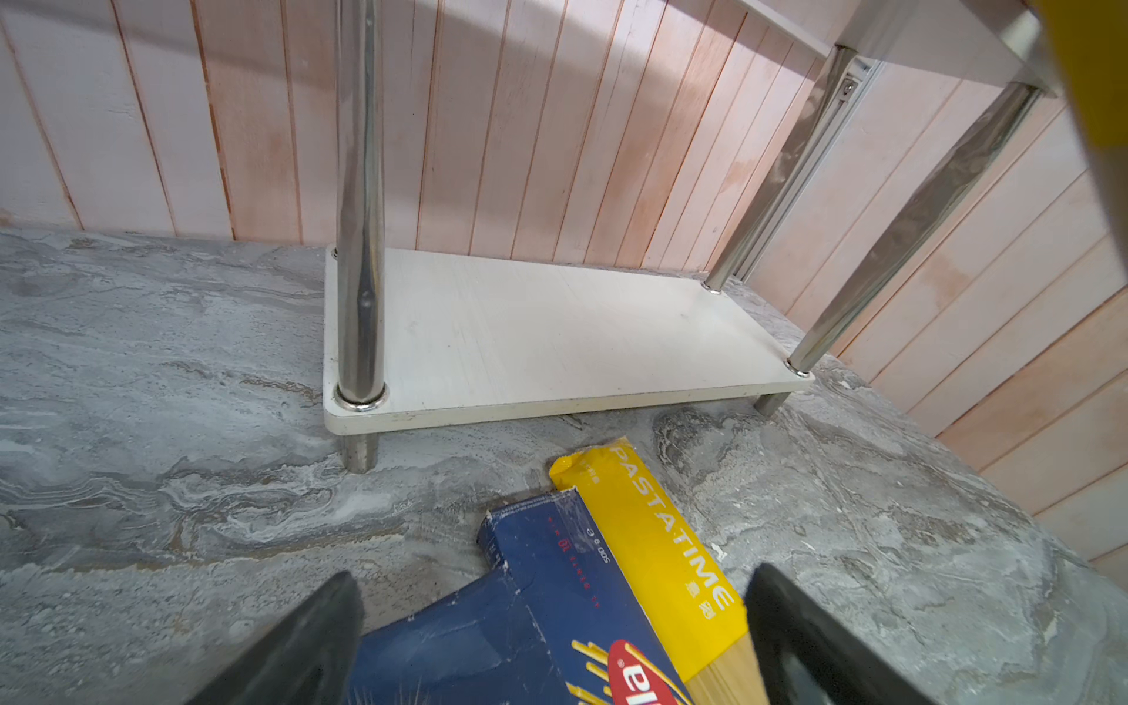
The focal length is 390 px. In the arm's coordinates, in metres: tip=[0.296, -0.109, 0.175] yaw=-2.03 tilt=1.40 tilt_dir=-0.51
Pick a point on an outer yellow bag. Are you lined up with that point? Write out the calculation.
Outer yellow bag: at (691, 603)
Going straight down, the gripper lands: below the picture
Gap right in the picture: about 0.132 m
Gap up in the picture: about 0.069 m
Picture right, in the arm's axes = (cos(yaw), sin(yaw)) = (cos(-2.03), sin(-2.03)) = (-0.443, -0.896)
Picture up, in the arm's axes = (-sin(yaw), cos(yaw)) = (0.896, -0.443)
Move = gap right * picture right + gap up * picture up = 0.132 * (-0.443, -0.896) + 0.069 * (0.896, -0.443) = (0.003, -0.149) m
Goal = tip + move = (0.296, -0.109) + (0.003, -0.149) = (0.299, -0.258) m
Distance to move = sqrt(0.003^2 + (-0.149)^2) = 0.149 m
Lined up (within 0.02 m)? 0.149 >= 0.02, so no
